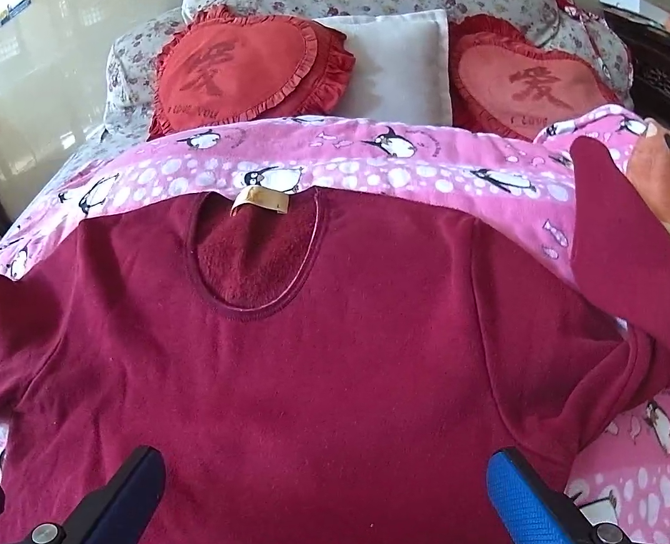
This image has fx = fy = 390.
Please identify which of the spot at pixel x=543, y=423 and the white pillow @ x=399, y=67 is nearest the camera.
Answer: The spot at pixel x=543, y=423 is nearer the lens.
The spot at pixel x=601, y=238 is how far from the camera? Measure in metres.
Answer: I'd say 0.200 metres.
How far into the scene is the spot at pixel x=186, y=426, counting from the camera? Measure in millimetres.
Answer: Its depth is about 210 millimetres.
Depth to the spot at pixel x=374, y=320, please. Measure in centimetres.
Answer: Roughly 22.5 centimetres.
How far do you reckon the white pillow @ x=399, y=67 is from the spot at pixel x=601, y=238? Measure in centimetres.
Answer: About 57.6 centimetres, straight-line.
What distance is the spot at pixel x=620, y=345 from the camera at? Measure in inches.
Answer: It's roughly 7.0 inches from the lens.
